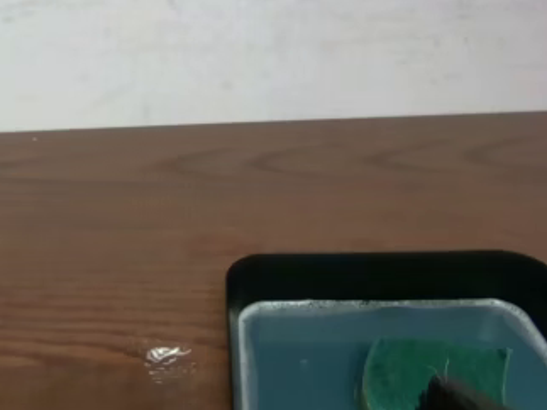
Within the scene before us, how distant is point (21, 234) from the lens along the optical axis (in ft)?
1.359

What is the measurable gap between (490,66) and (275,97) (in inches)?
8.82

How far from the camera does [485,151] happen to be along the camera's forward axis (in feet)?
1.843

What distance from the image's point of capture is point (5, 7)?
0.506 metres

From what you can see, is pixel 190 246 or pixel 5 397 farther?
pixel 190 246

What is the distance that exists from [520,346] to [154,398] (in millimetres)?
206

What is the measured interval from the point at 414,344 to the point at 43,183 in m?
0.346

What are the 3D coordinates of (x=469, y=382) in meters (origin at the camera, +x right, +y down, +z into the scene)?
(0.101, 0.093, 0.307)

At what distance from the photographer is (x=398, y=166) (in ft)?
1.737

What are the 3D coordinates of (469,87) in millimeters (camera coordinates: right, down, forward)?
(203, -125, 623)

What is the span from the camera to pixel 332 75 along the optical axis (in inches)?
23.22

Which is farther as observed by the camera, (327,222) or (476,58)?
(476,58)

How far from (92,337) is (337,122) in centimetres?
38.2

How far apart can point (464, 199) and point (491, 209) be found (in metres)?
0.022

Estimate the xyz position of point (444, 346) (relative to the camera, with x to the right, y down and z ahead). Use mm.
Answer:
(94, 80, 329)

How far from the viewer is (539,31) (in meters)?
0.603

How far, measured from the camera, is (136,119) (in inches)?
23.01

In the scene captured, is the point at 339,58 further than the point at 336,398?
Yes

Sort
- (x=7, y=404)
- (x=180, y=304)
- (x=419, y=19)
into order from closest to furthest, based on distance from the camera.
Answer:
(x=7, y=404) → (x=180, y=304) → (x=419, y=19)

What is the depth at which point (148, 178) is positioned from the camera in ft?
1.629

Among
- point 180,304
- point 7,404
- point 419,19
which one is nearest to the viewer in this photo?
point 7,404

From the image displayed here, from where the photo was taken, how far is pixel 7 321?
1.090 ft

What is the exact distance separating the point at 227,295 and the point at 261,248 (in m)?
0.079
